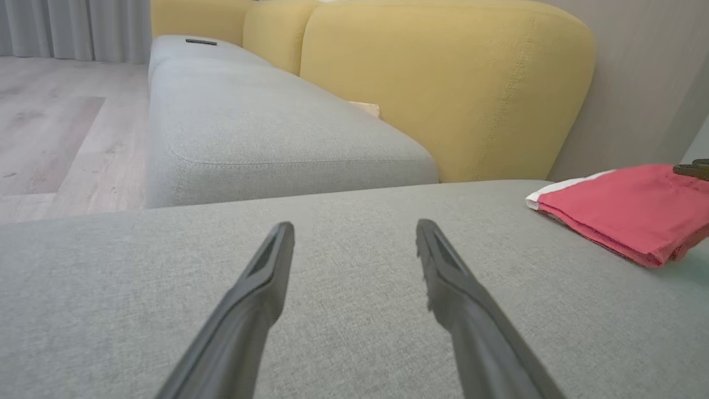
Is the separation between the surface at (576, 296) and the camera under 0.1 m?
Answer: Nope
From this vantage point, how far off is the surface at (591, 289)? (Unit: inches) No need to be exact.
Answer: Approximately 10 in.
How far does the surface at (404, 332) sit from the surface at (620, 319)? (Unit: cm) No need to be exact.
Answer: They're about 18 cm apart.
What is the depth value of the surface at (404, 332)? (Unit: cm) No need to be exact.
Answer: About 18 cm.
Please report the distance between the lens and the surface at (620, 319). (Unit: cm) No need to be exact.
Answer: Estimated at 23 cm.
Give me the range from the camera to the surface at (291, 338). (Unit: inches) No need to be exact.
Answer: Estimated at 7 in.
